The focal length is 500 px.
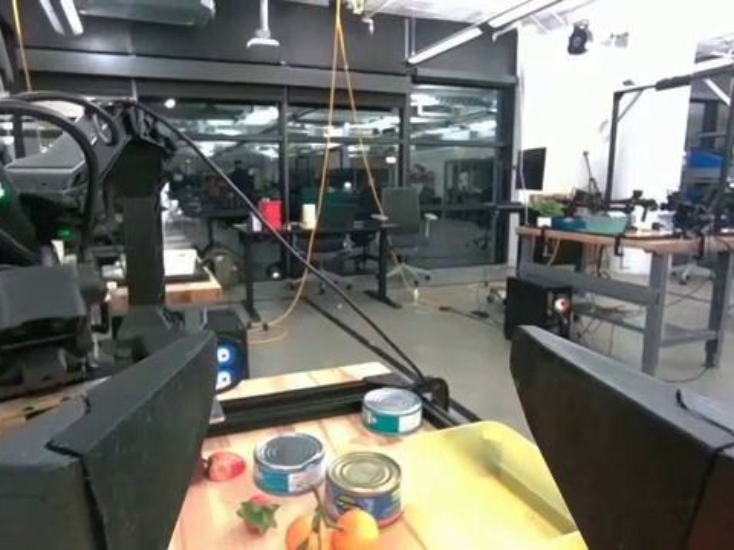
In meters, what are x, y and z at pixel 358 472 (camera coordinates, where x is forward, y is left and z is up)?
(0.520, 0.010, -0.206)

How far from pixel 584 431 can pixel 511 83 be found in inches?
246.09

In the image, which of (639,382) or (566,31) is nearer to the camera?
(639,382)

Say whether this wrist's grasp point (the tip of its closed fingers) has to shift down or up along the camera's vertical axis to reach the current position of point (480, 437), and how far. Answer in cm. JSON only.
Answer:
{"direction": "down", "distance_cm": 16.7}

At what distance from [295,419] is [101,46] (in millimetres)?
4591

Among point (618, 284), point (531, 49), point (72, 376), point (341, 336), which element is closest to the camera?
point (72, 376)

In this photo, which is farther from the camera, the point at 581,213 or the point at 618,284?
the point at 581,213

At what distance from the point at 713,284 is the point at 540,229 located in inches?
43.19

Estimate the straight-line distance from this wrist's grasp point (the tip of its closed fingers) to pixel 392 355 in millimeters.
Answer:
3487

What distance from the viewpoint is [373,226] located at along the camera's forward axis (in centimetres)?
482.6

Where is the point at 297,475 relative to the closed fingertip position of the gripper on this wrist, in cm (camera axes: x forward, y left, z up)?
(43.3, 7.9, -20.3)

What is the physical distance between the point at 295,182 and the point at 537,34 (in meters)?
3.142

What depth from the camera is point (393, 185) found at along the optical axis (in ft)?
17.714

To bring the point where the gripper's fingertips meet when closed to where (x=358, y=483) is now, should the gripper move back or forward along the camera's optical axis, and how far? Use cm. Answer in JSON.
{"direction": "forward", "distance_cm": 39.1}

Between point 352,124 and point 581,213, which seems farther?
point 352,124

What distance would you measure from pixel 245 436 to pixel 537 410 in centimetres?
63.4

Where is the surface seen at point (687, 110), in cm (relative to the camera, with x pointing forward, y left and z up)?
(481.9, -296.8, 152.9)

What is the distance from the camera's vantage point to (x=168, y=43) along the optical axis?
4308 mm

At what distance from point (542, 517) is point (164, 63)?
4782 mm

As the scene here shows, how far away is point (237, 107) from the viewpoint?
15.666 feet

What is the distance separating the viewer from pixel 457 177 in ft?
18.902

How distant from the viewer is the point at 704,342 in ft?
12.161

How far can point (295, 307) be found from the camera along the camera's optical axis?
191.55 inches

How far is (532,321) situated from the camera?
3611 mm

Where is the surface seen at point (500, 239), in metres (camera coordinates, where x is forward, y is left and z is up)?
(5.951, -1.547, 0.420)

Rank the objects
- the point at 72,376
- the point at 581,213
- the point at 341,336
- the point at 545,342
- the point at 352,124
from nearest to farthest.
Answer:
the point at 545,342, the point at 72,376, the point at 581,213, the point at 341,336, the point at 352,124

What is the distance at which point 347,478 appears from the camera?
51.0 cm
